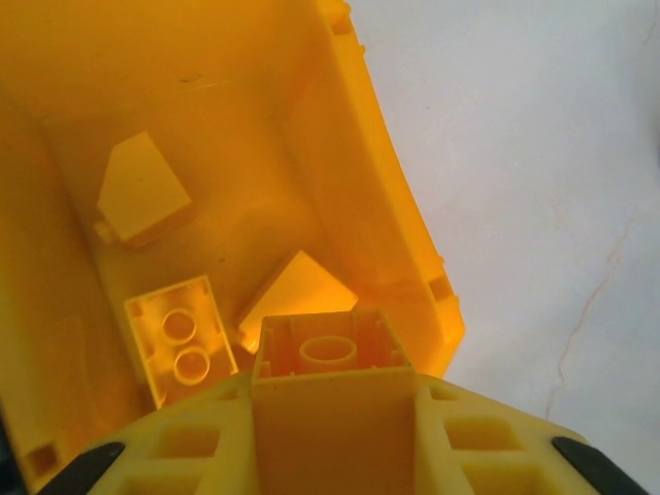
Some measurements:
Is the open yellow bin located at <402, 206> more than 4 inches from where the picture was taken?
Yes.
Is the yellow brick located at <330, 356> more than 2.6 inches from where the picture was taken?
Yes.
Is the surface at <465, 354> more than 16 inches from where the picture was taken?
No.
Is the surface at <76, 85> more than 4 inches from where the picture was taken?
Yes.
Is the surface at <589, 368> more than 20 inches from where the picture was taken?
No.
